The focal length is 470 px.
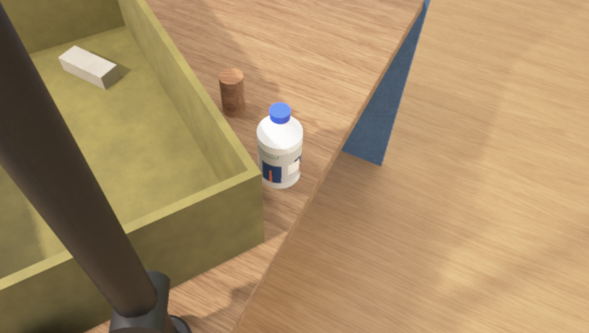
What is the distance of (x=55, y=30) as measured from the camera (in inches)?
35.89

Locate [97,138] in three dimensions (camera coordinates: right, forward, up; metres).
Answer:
(-0.334, 0.795, 0.047)

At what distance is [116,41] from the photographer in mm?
950

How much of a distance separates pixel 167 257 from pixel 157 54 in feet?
1.209

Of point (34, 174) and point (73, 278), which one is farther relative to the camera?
point (73, 278)

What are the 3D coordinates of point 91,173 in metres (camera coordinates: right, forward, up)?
(-0.132, 0.306, -0.005)

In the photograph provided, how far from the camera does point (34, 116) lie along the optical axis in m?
0.237

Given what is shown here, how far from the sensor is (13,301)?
0.482 m

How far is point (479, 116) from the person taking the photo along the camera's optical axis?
173.0cm

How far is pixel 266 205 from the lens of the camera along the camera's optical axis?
728 mm

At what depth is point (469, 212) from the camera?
58.18 inches

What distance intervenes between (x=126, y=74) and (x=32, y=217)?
0.325m

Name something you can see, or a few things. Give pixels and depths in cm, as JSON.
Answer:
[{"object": "bottle", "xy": [279, 147], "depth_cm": 66.8}, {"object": "cylinder", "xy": [232, 92], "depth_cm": 78.9}, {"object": "block", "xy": [90, 67], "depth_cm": 85.5}]

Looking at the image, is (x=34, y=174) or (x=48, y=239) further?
(x=48, y=239)

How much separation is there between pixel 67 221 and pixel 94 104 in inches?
23.65

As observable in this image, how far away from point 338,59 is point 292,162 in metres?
0.327

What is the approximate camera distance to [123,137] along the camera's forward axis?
798mm

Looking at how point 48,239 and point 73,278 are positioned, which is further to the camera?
point 48,239
